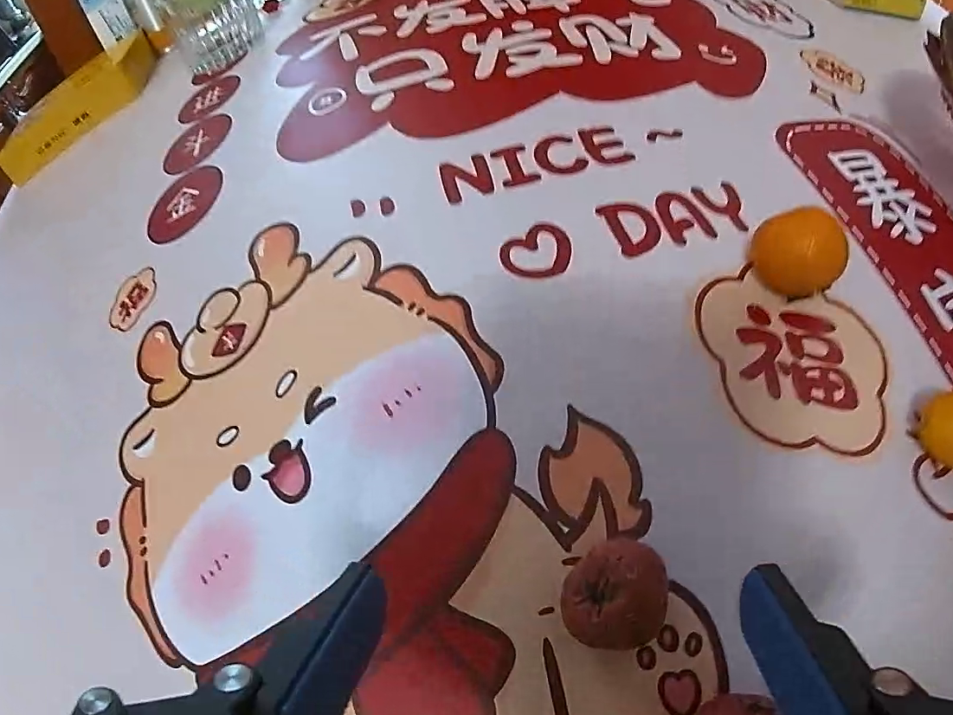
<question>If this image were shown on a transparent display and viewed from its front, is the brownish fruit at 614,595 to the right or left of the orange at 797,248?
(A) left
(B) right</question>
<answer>A</answer>
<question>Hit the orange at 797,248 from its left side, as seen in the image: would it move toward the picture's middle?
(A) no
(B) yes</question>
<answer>A</answer>
